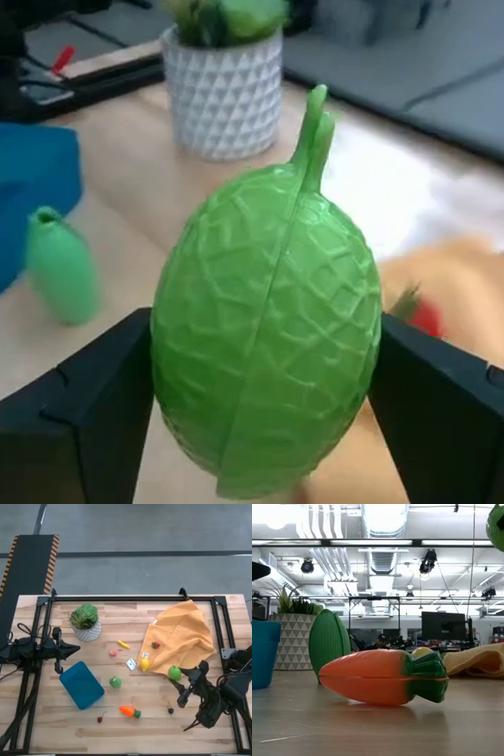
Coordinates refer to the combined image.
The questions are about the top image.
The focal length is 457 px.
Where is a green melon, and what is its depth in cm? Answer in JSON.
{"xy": [266, 345], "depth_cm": 7.9}
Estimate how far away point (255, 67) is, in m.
0.461
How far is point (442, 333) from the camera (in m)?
0.323
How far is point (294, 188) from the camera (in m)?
0.088
